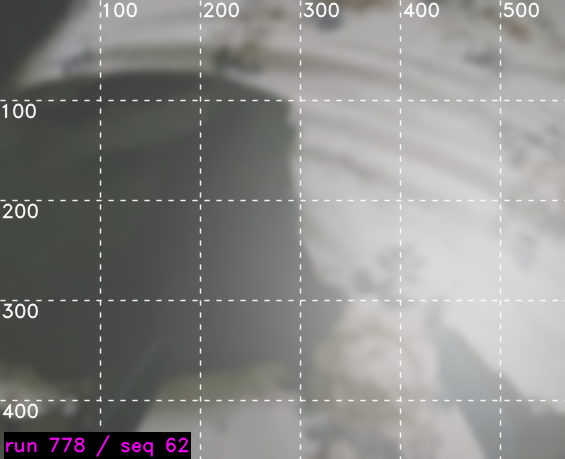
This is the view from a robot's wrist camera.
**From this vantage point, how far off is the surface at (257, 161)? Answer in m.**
Estimated at 0.237 metres.

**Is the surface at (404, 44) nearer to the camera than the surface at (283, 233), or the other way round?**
The surface at (283, 233) sits closer.

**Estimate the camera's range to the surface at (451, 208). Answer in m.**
0.259 metres, roughly.

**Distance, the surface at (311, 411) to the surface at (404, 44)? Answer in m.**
About 0.389 metres apart.

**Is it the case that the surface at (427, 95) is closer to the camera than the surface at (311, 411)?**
no

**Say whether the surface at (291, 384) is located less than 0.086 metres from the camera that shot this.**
no

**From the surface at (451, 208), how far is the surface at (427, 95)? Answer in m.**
~0.129 metres

